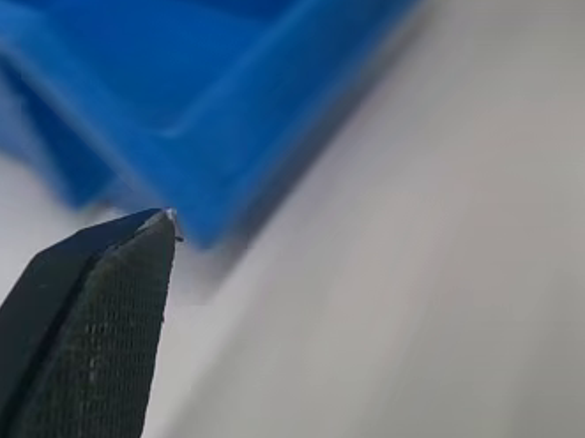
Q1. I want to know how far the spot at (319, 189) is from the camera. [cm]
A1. Its depth is about 20.7 centimeters.

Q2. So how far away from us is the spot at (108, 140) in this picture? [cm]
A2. Looks like 16.2 centimeters.

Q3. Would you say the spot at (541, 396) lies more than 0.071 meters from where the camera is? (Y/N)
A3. Y

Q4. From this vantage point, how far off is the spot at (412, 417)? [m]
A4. It's about 0.158 meters away.

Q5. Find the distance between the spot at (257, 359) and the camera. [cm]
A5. 17.4 centimeters.

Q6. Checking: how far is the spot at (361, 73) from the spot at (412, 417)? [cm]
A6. Around 12.4 centimeters, point to point.

